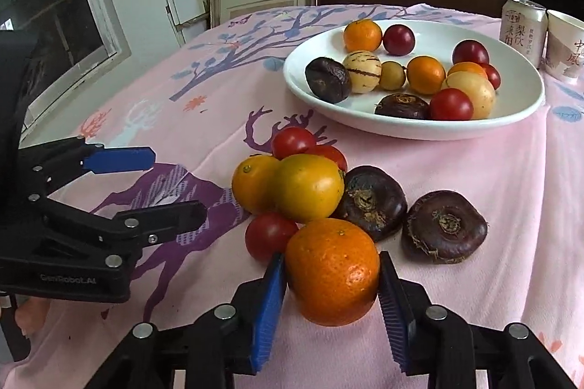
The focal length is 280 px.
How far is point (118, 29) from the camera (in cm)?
88.3
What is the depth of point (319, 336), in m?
0.123
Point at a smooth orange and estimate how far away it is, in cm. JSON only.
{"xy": [362, 35], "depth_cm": 28.8}
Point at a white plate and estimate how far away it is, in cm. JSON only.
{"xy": [519, 93], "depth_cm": 21.0}
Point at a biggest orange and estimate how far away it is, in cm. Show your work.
Pixel: (331, 259)
Endpoints: (288, 280), (379, 262)
Span in the image = sqrt((379 - 288)^2 + (280 - 262)^2) = 93 px
Real span ≈ 3.6 cm
Distance from the camera = focal length * real span / span in the image = 280 * 3.6 / 93 = 10.8 cm
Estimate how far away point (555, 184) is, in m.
0.158
